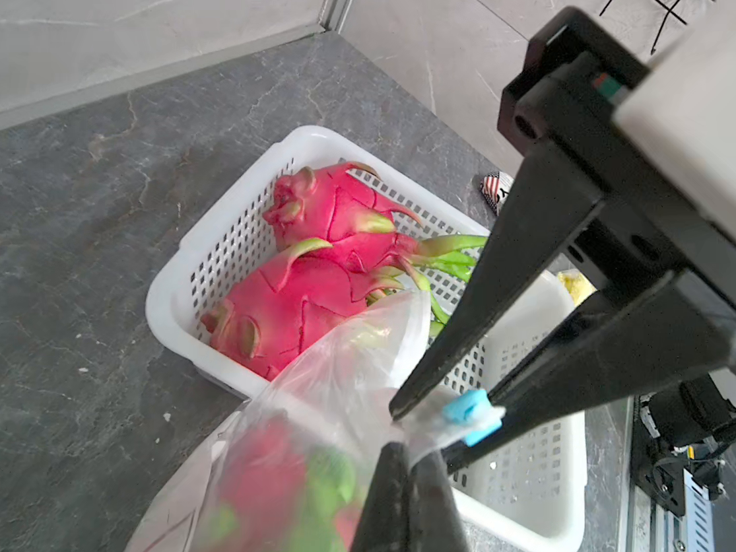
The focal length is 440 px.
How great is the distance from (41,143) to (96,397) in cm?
24.8

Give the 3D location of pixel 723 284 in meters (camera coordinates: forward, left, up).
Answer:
(0.087, -0.075, -0.002)

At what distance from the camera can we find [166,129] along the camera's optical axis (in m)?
0.516

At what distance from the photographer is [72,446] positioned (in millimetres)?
340

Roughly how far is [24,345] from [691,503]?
2.288 ft

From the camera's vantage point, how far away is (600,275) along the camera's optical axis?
11.3 cm

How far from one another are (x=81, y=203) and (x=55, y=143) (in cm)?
7.4

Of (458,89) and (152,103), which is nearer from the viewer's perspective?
(152,103)

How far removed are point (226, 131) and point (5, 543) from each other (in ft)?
1.319

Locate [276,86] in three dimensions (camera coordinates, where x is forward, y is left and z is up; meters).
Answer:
(0.636, 0.131, 0.261)

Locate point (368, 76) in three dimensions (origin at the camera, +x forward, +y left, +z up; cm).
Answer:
(76.0, -0.4, 33.6)

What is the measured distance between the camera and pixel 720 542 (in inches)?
20.56

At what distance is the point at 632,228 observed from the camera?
0.096 m

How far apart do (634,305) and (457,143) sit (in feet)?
2.355

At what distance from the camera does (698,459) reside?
1.779 feet

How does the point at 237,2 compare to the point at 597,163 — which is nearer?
the point at 597,163

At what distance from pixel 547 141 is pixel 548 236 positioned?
0.071 ft

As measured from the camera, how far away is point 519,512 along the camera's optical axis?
0.381 metres

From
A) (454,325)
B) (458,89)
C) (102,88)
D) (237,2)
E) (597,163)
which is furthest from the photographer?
(458,89)

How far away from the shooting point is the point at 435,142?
736 millimetres

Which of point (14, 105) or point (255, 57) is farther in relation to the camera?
point (255, 57)

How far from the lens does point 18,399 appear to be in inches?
13.44

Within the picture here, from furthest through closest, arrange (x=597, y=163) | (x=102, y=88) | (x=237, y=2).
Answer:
(x=237, y=2) > (x=102, y=88) > (x=597, y=163)
